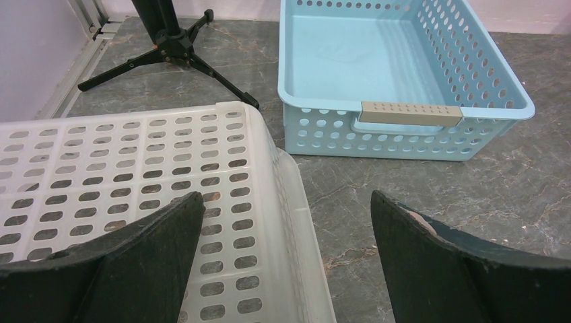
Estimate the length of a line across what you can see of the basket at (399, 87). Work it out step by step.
True span ≈ 20.8 cm
Edges: (278, 80), (517, 80)
Span in the image = 517 - 278 = 239 px
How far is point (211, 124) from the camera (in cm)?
18.1
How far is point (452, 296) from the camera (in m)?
0.076
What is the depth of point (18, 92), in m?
0.341
